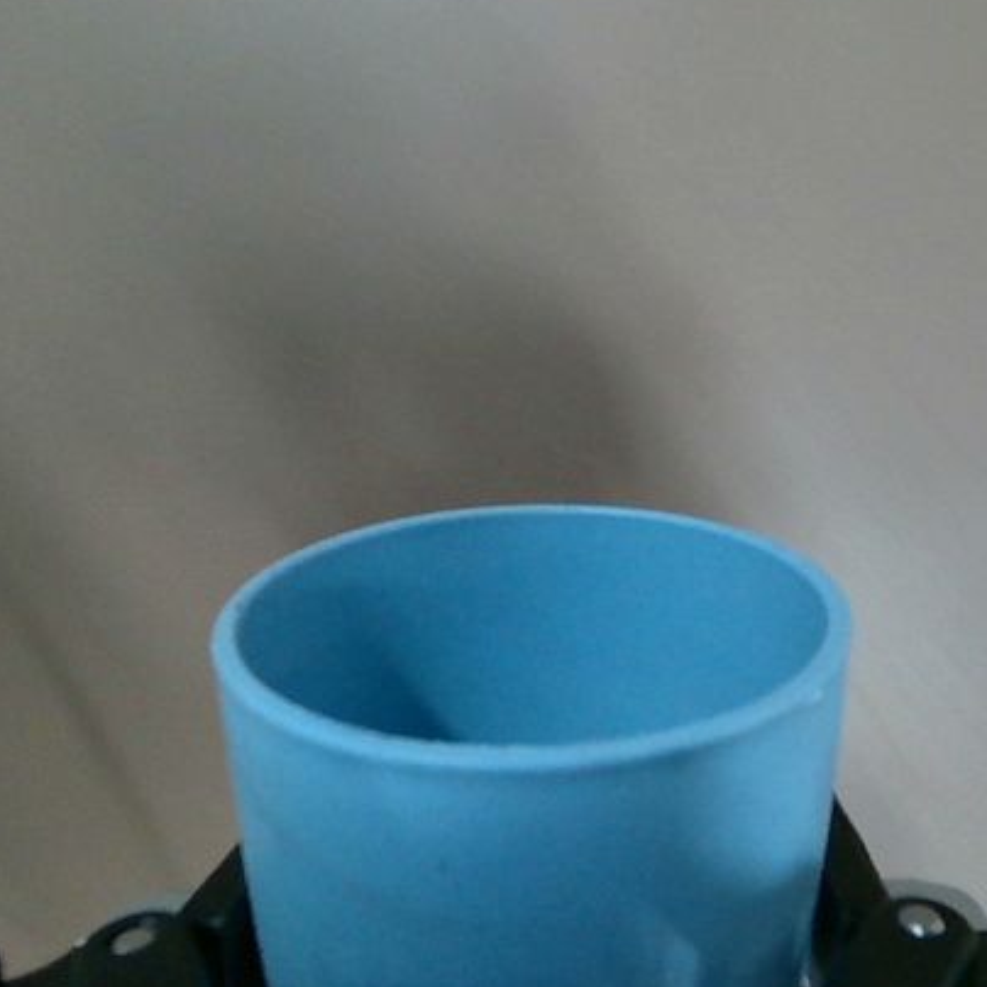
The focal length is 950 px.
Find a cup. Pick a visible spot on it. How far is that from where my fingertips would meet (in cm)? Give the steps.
Where the fingertips would meet: at (559, 819), depth ≈ 16.4 cm
Cup: at (514, 861), depth ≈ 8.8 cm
Ahead = object depth - fingertip depth = 8.8 - 16.4 = -7.6 cm
Right of the fingertips ≈ 0.1 cm
Down from the fingertips ≈ -2.4 cm
Total distance = sqrt(ahead^2 + right^2 + down^2) = sqrt((-7.6)^2 + 0.1^2 + (-2.4)^2) = 8.0 cm
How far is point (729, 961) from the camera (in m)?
0.101
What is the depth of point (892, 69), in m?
0.247
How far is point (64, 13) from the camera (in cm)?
25.6
